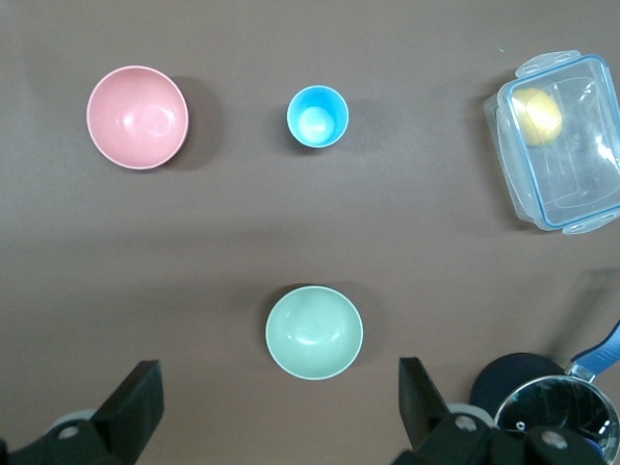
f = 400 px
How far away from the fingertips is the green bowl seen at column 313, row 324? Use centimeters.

Something like 44.8 cm.

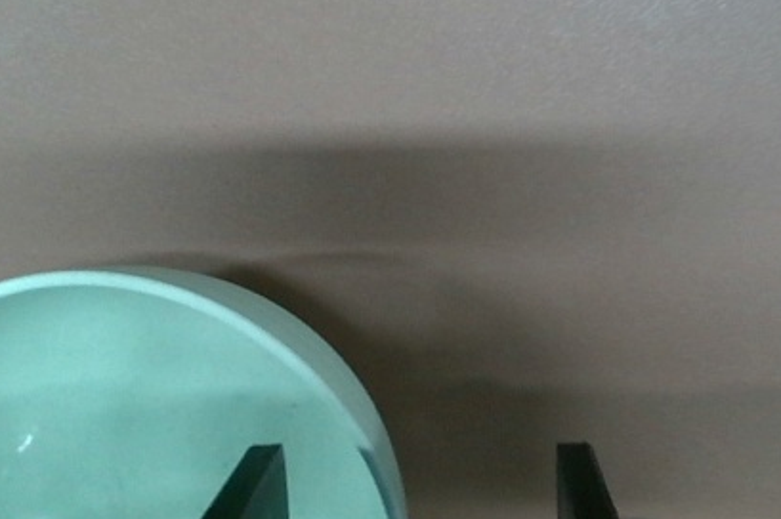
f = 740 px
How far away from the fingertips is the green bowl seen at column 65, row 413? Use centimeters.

Something like 10.8 cm.

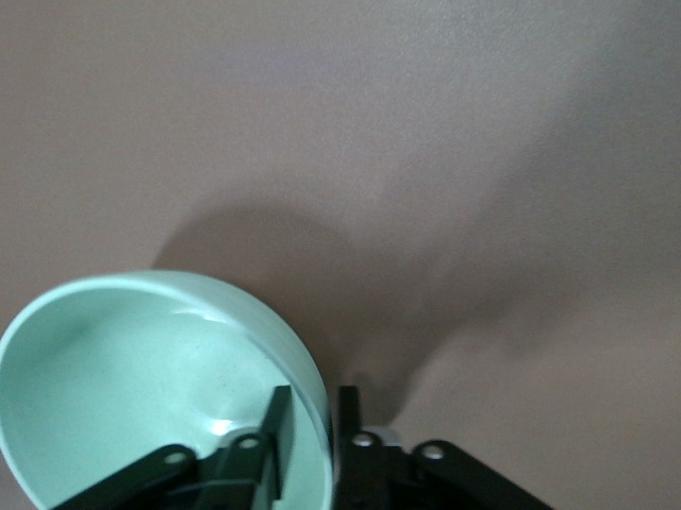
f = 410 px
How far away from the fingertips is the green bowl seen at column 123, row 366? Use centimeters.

Something like 8.6 cm.

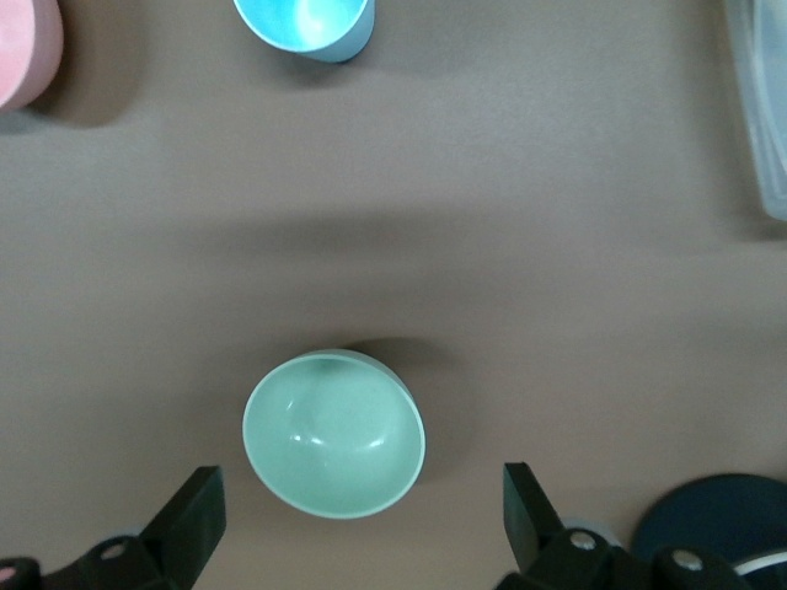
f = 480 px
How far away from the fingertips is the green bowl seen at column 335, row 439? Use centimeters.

Something like 24.0 cm.

